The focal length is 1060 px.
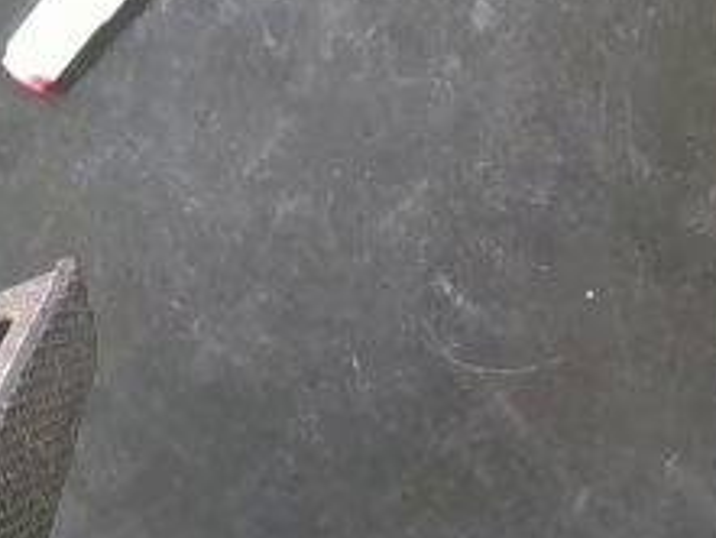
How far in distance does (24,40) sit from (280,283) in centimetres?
10.9

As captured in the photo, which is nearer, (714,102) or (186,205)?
(714,102)

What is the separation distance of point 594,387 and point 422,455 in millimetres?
48

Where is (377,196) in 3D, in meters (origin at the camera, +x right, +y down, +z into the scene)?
(0.006, -0.019, 0.287)

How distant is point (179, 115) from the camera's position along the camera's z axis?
310 millimetres

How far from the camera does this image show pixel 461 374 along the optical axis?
0.27m

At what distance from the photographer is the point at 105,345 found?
30.7cm

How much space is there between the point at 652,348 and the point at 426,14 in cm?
10.8

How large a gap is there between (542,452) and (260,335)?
0.275 ft

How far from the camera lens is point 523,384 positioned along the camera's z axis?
0.27 m

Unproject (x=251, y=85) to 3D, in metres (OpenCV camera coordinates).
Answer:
(-0.030, -0.051, 0.304)

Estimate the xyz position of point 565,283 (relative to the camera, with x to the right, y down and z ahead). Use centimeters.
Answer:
(5.3, 0.4, 26.8)

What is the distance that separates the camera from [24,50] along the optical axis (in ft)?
1.05

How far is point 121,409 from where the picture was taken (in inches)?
11.89

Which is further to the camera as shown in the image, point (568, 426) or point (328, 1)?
point (328, 1)

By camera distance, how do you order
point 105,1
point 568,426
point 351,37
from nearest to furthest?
point 568,426 < point 351,37 < point 105,1

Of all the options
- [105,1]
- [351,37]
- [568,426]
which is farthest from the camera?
[105,1]

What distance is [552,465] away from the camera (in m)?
0.26

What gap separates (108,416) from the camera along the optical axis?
303 mm

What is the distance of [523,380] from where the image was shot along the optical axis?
26.7cm

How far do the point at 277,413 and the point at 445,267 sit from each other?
0.06 metres

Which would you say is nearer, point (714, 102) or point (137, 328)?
point (714, 102)

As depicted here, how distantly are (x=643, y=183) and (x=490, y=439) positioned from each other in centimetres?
7.5
